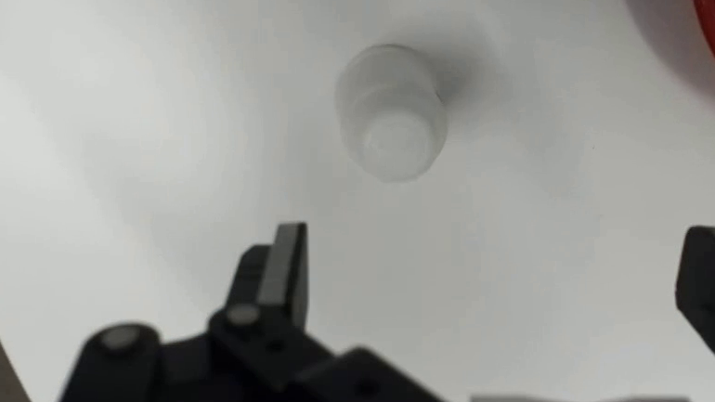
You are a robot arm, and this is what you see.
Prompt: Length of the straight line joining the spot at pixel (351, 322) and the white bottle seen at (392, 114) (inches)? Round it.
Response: 6

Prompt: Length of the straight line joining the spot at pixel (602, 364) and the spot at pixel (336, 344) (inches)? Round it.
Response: 5

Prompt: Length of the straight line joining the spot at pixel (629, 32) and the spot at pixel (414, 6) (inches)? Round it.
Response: 4

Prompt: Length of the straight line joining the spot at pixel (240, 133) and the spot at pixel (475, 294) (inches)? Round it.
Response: 5

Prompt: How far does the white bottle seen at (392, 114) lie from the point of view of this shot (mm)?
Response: 220

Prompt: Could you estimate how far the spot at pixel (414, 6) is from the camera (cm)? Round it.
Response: 28

